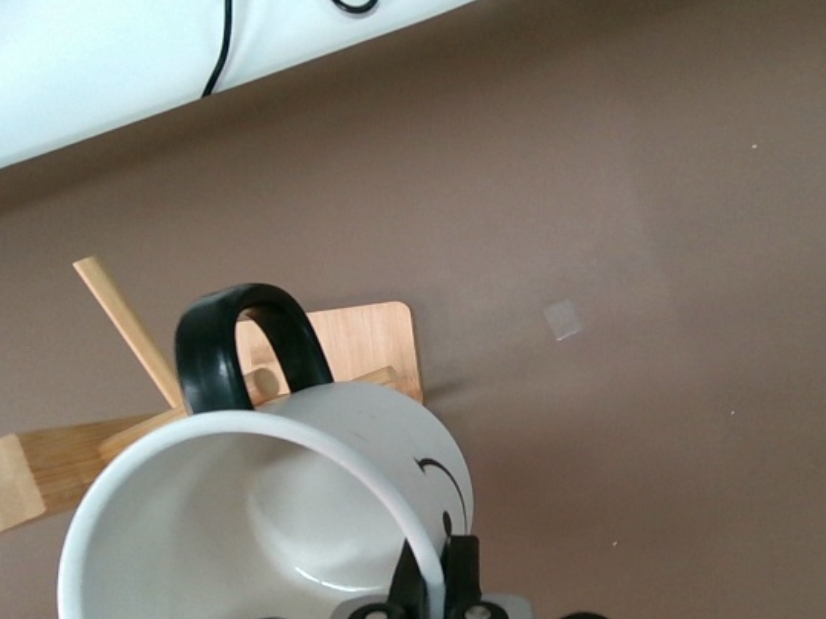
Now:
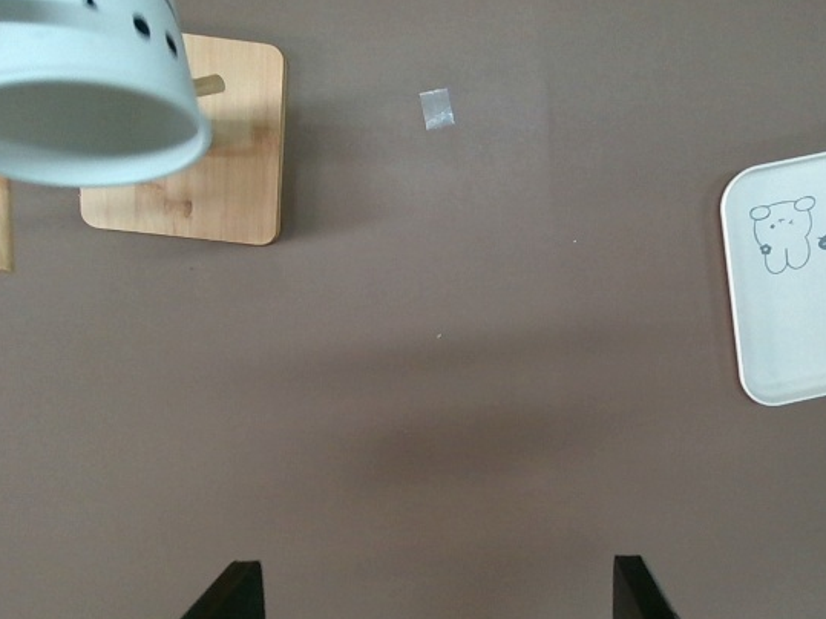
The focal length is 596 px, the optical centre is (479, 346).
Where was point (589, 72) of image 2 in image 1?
[702, 248]
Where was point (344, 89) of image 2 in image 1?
[471, 322]
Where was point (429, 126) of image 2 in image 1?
[559, 336]
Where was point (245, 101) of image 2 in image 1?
[383, 357]
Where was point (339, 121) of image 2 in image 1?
[472, 353]
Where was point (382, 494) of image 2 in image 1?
out of view
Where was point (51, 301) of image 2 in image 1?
hidden
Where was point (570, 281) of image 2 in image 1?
[740, 454]
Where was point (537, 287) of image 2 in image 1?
[706, 468]
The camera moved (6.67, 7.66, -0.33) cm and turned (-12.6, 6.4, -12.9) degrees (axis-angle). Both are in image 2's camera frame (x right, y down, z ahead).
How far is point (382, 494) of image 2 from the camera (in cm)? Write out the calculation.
In image 1: out of view, so can't triangulate
Depth by eye ≈ 56.0 cm
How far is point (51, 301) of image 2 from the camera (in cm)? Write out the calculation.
In image 1: hidden, so can't triangulate
Depth by eye ≈ 51.1 cm
